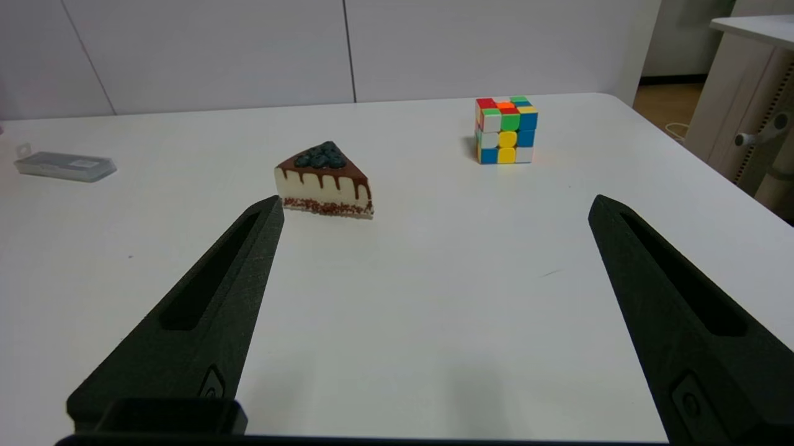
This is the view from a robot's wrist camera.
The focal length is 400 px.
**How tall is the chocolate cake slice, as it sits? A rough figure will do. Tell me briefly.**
It's 5 centimeters tall.

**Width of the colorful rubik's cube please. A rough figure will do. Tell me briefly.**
The colorful rubik's cube: about 6 centimeters.

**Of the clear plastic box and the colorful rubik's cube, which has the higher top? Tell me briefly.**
The colorful rubik's cube is taller.

